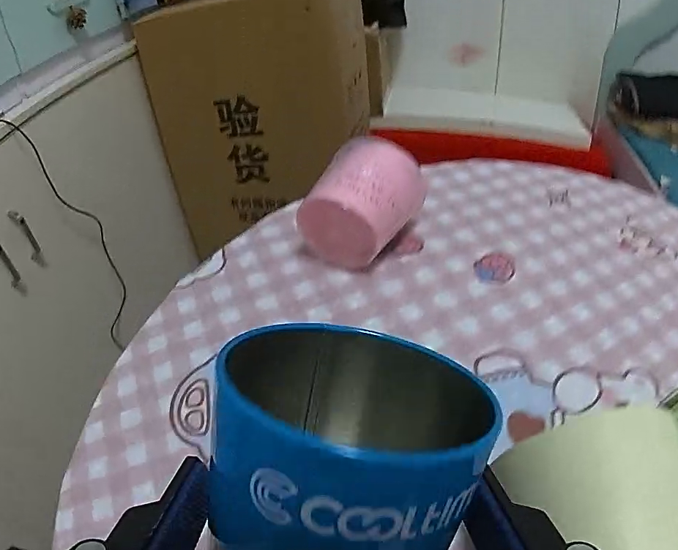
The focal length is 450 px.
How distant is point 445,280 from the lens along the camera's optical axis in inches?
10.98

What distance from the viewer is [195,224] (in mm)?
1175

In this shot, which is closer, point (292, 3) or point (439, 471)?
point (439, 471)

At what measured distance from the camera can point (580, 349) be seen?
22.9 centimetres

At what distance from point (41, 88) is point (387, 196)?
2.831 ft

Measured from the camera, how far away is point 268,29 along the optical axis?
30.81 inches

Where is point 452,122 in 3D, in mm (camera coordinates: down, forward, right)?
(-457, 1252, 330)

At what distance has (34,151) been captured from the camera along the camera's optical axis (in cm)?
64.2

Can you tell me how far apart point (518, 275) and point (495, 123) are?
1101mm

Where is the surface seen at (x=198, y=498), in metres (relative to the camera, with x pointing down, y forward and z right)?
(0.052, 0.094, -0.034)

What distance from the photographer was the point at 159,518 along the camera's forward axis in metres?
0.08

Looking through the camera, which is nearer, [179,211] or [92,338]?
[92,338]

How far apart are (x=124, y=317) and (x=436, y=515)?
101.4 cm

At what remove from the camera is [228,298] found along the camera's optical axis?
0.28 metres

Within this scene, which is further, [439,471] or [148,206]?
[148,206]

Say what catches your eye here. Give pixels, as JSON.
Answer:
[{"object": "blue cup", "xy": [354, 453]}]

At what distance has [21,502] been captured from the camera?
1.982 feet

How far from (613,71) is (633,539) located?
5.402 feet
